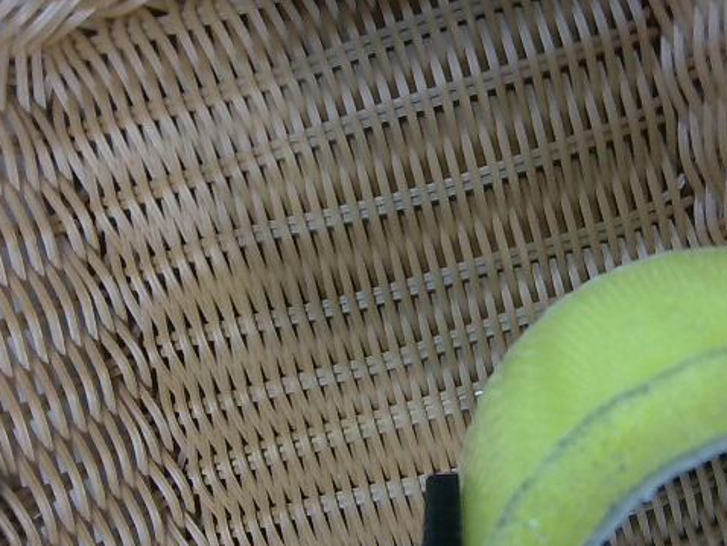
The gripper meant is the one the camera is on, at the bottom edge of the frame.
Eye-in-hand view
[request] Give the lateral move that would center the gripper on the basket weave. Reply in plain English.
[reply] Estimate: 6.4 centimeters left.
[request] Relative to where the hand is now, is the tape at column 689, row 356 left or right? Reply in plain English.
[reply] It's right for the tape at column 689, row 356.
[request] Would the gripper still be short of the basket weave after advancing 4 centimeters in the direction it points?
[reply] Yes.
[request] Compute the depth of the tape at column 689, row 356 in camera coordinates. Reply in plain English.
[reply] Roughly 10.9 centimeters from the viewpoint.
